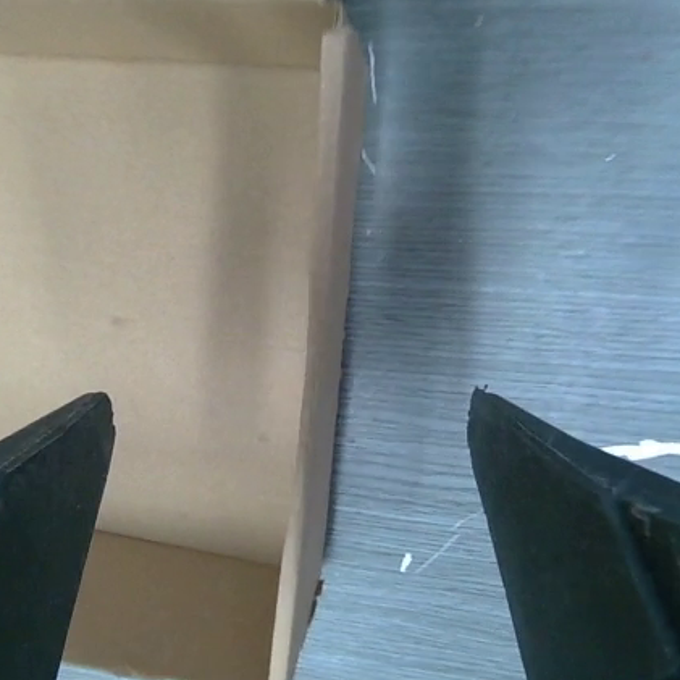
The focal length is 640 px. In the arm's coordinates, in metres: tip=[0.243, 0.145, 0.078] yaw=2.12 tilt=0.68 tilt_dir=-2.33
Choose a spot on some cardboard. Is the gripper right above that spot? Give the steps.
Cardboard: pixel (73, 146)
Where the gripper would land: (329, 334)
Error right in the image ~ -0.089 m
Error up in the image ~ 0.064 m
Image right, in the arm's axes = (cos(yaw), sin(yaw)) = (cos(2.12), sin(2.12)) = (-0.522, 0.853)
Image up, in the arm's axes = (-sin(yaw), cos(yaw)) = (-0.853, -0.522)
Move = error right * image right + error up * image up = -0.089 * (-0.522, 0.853) + 0.064 * (-0.853, -0.522) = (-0.008, -0.109) m
Target = tip + move = (0.243, 0.145) + (-0.008, -0.109) = (0.235, 0.036) m
Length of the move = sqrt((-0.008)**2 + (-0.109)**2) = 0.109 m
Lined up (within 0.02 m)? 0.109 >= 0.02, so no
